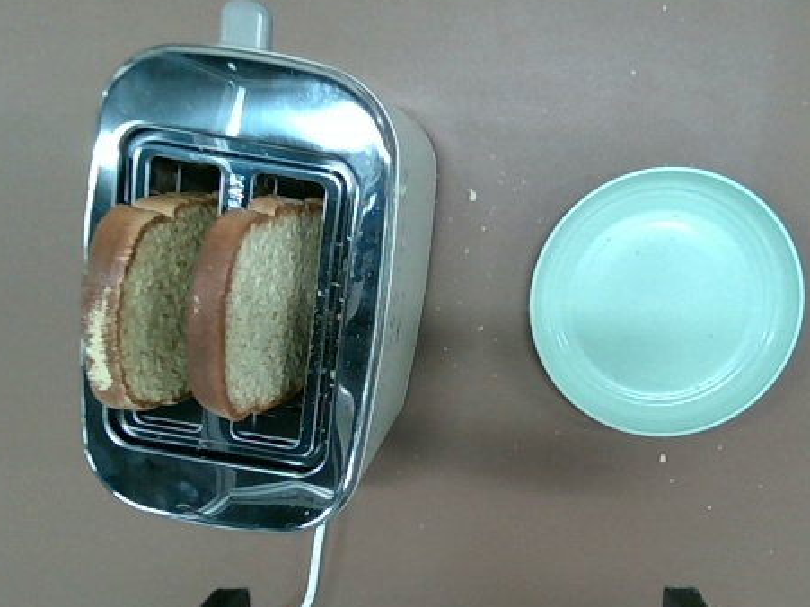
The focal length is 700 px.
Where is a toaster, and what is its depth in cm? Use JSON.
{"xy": [239, 121], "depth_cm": 33.0}
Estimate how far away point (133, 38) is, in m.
0.498
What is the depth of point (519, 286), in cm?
52.9
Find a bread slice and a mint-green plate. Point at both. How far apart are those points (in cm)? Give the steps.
Bread slice: pixel (148, 241), depth ≈ 31.4 cm
Mint-green plate: pixel (667, 295), depth ≈ 52.2 cm
Difference in the image plane ≈ 28.4 cm
Depth difference = 52.2 - 31.4 = 20.8 cm
Straight-line distance = √(difference in the image plane² + depth difference²) = √(28.4² + 20.8²) = 35.2 cm
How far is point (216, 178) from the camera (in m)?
0.365
